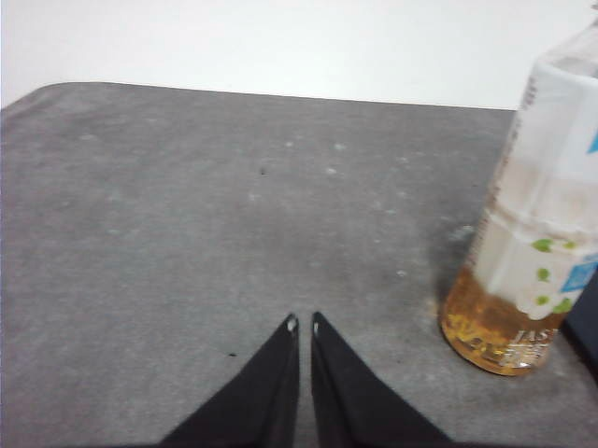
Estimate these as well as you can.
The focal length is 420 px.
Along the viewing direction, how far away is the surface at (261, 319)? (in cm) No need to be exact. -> 28
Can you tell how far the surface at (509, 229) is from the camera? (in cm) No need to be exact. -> 21
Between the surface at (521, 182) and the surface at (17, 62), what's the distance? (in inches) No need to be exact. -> 29
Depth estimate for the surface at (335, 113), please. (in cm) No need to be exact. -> 64
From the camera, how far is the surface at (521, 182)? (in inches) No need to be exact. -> 8
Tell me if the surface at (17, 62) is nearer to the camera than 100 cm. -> Yes.
